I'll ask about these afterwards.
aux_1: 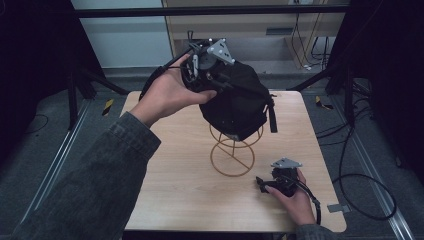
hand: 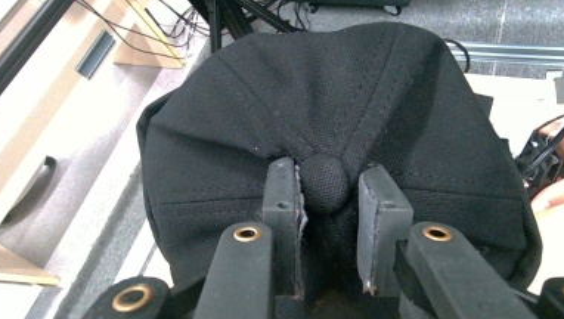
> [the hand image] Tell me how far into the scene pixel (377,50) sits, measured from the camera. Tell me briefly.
13.4 cm or so.
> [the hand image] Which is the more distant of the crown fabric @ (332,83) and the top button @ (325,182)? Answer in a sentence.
The more distant is the crown fabric.
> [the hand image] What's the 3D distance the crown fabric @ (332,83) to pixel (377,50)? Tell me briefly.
Estimated: 2.5 cm.
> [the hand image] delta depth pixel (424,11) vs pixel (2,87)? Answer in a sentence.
It's 52.6 cm deeper.
